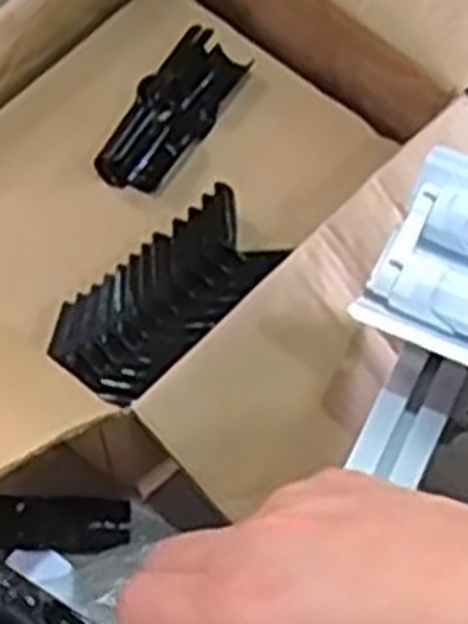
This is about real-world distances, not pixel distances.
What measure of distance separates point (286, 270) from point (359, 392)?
0.090 meters

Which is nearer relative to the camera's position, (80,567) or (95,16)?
(80,567)

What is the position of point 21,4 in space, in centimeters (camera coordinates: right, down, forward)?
(-15.4, -21.8, 81.2)

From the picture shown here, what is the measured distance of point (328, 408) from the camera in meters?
0.679

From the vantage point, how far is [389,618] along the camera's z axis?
0.260m

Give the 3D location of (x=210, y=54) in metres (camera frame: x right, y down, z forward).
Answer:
(-0.019, -0.187, 0.836)

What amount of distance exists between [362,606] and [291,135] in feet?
1.897

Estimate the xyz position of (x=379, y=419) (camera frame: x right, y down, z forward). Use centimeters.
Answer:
(8.3, 6.2, 61.6)

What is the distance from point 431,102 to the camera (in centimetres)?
78.3

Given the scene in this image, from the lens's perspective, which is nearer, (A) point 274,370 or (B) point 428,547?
(B) point 428,547

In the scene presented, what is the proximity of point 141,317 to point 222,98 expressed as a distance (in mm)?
217

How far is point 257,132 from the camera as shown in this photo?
81.0 cm

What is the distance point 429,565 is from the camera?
271 millimetres

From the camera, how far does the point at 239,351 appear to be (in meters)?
0.661

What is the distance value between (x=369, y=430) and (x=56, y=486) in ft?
0.758

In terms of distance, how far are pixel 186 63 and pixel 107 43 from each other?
3.70 inches

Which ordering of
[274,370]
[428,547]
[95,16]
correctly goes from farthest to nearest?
[95,16] > [274,370] > [428,547]

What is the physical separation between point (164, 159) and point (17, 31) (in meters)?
0.143

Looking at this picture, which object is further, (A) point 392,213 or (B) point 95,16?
(B) point 95,16

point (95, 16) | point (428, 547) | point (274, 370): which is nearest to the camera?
point (428, 547)

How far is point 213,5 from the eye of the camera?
88.0cm

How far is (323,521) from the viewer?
0.289 m

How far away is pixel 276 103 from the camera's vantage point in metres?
0.822
